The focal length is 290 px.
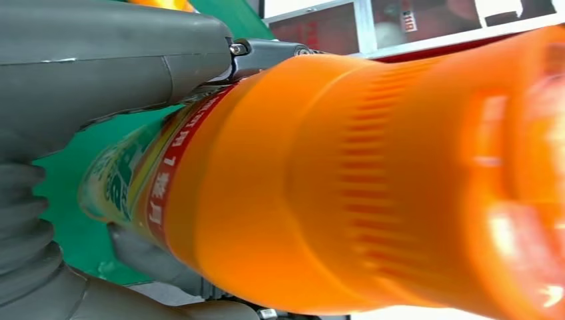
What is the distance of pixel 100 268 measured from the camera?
336 millimetres

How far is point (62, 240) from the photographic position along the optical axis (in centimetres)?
30.5

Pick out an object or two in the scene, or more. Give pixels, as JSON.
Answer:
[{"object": "bottle", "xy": [374, 180]}]
